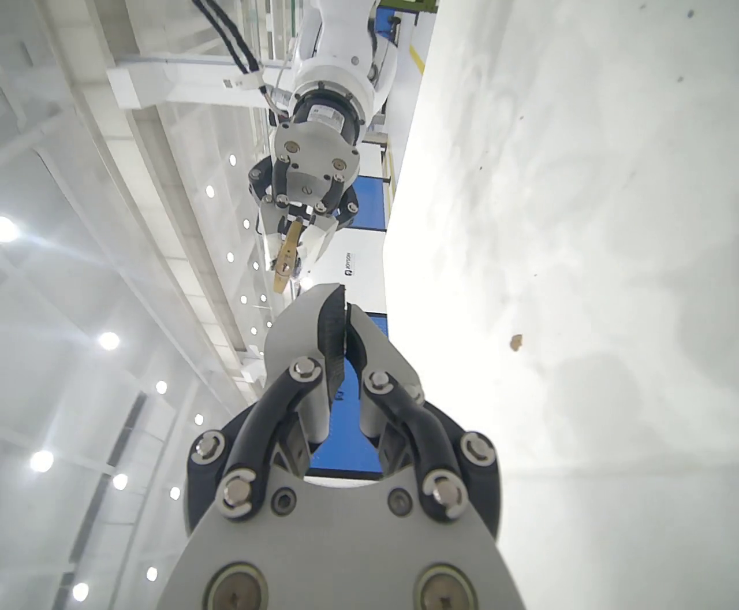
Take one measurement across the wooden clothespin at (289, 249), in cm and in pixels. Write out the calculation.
Actual size ≈ 5.3 cm
Opposite edges: (278, 293), (298, 220)
Apparent size = √((298 - 278)² + (293 - 220)²) = 76 px
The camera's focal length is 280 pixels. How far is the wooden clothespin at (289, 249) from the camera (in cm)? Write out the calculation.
Depth = focal length · actual size / apparent size = 280 · 5.3 / 76 = 19.5 cm
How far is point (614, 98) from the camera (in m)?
0.123
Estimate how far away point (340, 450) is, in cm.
202.5
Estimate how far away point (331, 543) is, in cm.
5.1
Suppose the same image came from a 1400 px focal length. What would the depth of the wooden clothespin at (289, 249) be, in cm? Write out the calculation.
Depth = focal length · actual size / apparent size = 1400 · 5.3 / 76 = 97.6 cm
